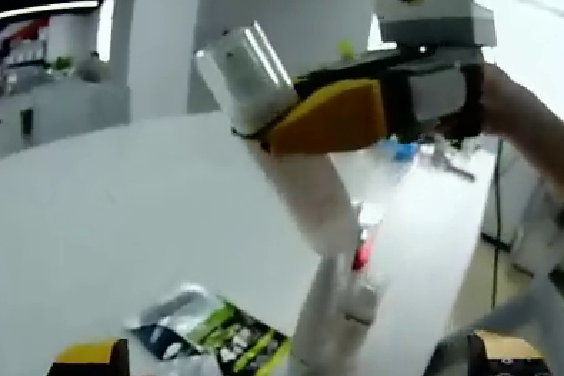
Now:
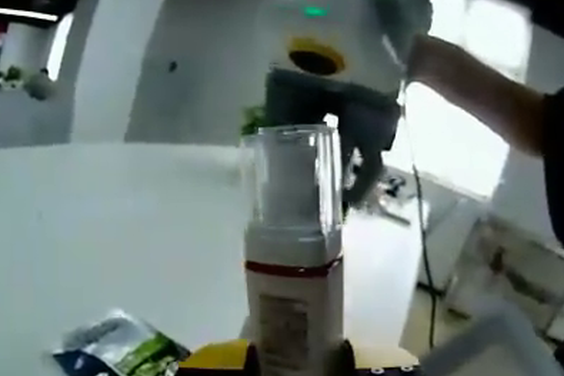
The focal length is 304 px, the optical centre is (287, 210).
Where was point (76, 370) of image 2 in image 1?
[152, 343]
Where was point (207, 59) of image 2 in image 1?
[259, 20]
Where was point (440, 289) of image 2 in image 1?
[507, 243]
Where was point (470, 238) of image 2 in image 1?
[535, 191]
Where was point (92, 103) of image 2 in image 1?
[148, 77]
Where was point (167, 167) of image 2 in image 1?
[231, 135]
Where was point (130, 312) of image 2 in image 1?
[201, 285]
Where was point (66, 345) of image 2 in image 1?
[142, 320]
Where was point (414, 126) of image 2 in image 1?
hidden
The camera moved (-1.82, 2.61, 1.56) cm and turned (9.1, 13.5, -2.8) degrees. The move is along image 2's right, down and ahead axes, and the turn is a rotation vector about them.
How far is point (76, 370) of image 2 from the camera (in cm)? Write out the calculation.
Match in image 1: (152, 343)
Lens distortion: too large to triangulate
Estimated depth: about 19.8 cm
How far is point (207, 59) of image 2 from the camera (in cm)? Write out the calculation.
Match in image 1: (259, 20)
Lens distortion: too large to triangulate
Estimated depth: about 266.6 cm
